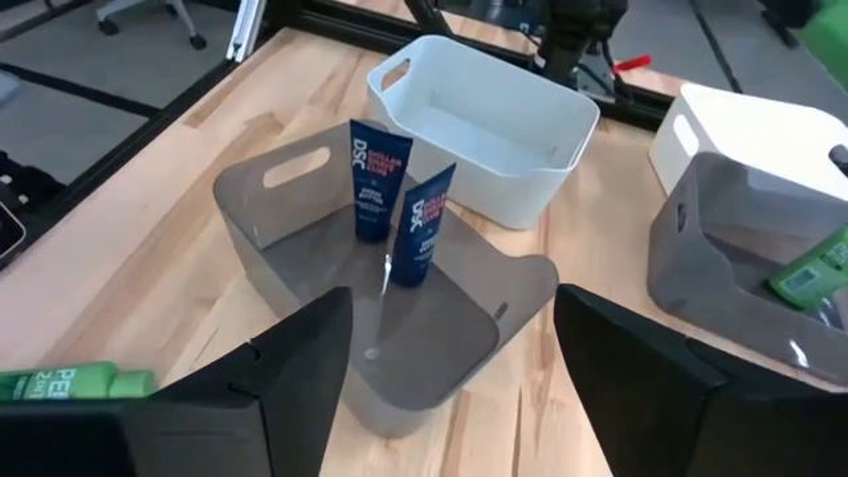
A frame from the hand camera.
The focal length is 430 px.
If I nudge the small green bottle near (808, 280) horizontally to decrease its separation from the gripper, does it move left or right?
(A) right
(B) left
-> B
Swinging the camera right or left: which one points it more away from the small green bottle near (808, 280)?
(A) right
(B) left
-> B
